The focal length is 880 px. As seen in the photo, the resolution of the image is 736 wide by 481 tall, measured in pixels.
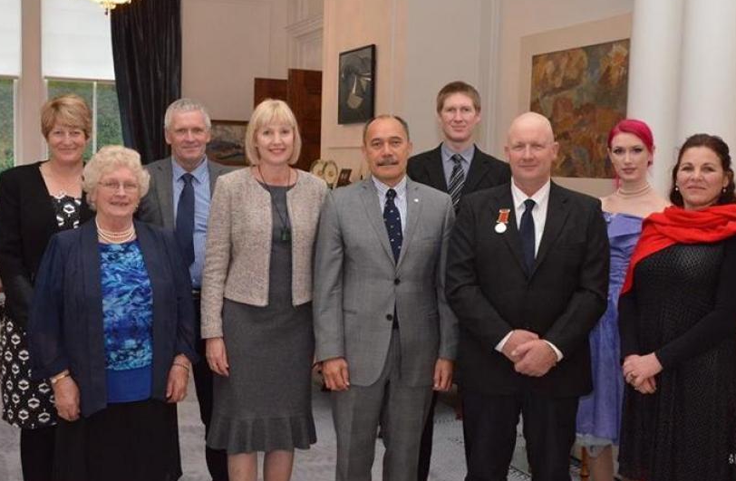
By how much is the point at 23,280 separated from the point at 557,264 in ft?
5.87

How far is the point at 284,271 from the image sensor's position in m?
2.97

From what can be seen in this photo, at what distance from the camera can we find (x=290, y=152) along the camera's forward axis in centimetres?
299

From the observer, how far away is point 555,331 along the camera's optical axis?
278 cm

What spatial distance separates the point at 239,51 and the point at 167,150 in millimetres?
1554

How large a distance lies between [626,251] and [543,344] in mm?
581

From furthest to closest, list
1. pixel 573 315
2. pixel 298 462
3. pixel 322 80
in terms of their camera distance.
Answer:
pixel 322 80 > pixel 298 462 > pixel 573 315

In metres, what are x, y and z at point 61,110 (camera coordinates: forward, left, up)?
(3.04, 1.06, 0.45)

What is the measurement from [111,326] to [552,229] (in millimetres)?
1414

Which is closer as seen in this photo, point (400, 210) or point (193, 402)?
point (400, 210)

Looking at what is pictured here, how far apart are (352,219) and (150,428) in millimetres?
935

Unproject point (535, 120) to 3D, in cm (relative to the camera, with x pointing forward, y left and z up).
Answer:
(284, -54, 39)

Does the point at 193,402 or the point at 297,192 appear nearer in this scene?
the point at 297,192

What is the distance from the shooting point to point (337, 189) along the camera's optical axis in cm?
304

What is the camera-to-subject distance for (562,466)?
2.89 m

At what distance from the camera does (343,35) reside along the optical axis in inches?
294

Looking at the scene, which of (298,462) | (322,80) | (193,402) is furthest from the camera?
(322,80)

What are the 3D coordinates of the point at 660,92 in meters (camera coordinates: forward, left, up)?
(3.98, -1.32, 0.67)

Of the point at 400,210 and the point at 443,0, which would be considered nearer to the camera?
the point at 400,210

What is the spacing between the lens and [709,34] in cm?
378

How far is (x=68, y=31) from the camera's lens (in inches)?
408

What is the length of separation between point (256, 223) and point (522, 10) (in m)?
3.98

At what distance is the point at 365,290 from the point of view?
2945mm
